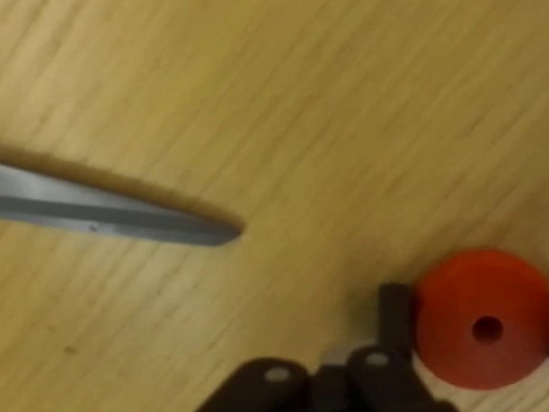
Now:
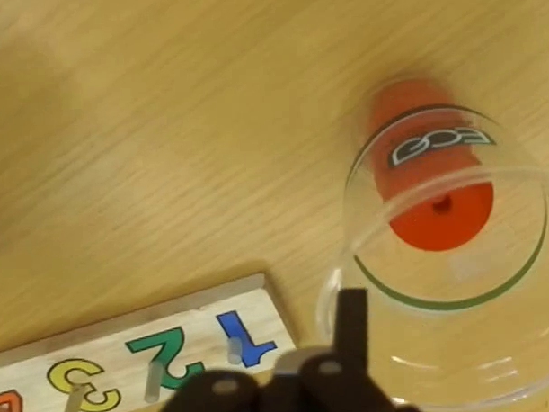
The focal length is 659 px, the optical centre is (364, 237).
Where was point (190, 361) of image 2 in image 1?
out of view
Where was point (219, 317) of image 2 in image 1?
out of view
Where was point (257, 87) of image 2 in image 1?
out of view
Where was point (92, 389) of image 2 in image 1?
out of view
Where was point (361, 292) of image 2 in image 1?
on the gripper
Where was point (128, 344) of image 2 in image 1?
out of view
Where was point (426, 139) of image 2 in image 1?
moved
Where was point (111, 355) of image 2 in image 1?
out of view
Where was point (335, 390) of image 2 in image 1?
on the gripper
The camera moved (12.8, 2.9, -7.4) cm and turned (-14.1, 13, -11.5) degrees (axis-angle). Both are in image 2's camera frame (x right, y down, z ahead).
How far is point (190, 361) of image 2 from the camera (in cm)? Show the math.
Match in image 1: out of view, so can't triangulate
Estimated depth ≈ 32.9 cm
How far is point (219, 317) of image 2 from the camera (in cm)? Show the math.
Match in image 1: out of view, so can't triangulate
Estimated depth ≈ 31.4 cm
